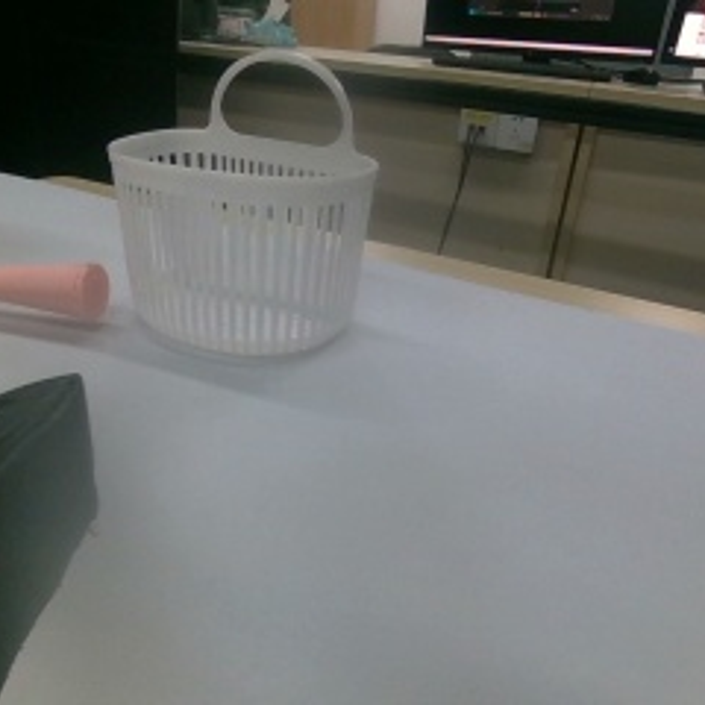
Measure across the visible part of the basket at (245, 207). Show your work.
Real span: about 12.5 cm
Opposite edges: (123, 226), (370, 187)
Span in the image = sqrt((370 - 123)^2 + (226 - 187)^2) = 250 px
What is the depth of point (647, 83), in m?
1.454
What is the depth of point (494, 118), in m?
1.392
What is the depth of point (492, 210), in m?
1.498
